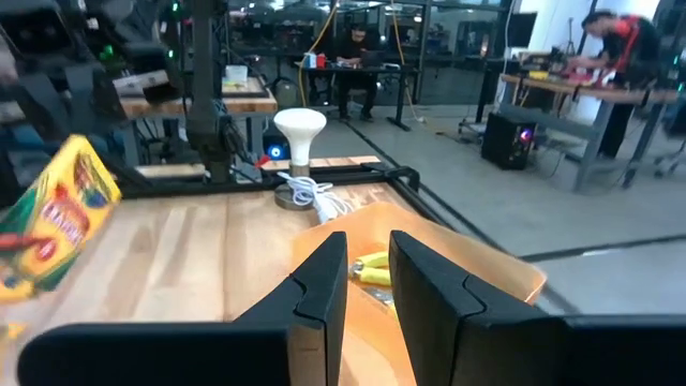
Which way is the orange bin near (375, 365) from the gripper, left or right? Right
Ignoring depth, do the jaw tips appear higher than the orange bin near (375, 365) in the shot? Yes
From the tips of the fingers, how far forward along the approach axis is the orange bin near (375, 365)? About 6.7 inches
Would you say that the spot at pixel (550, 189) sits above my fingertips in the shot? Yes
